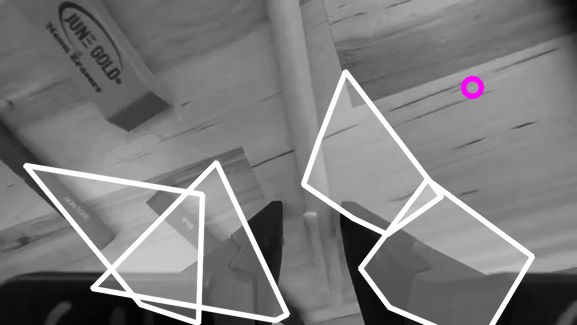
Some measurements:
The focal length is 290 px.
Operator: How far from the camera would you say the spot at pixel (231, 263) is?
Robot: approx. 61 mm
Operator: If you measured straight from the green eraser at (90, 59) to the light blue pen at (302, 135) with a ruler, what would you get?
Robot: approx. 68 mm
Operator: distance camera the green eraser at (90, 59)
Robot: approx. 87 mm
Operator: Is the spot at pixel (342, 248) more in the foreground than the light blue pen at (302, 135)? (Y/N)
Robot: N
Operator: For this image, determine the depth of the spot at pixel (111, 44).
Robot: approx. 86 mm
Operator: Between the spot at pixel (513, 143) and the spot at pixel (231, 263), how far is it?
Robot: approx. 95 mm
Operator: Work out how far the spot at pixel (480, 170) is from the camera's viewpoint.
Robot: approx. 98 mm
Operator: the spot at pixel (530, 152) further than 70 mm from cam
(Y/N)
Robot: Y
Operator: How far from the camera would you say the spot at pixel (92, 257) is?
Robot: approx. 126 mm
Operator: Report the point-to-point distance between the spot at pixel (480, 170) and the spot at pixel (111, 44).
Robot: approx. 124 mm
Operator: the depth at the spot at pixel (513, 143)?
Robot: approx. 94 mm
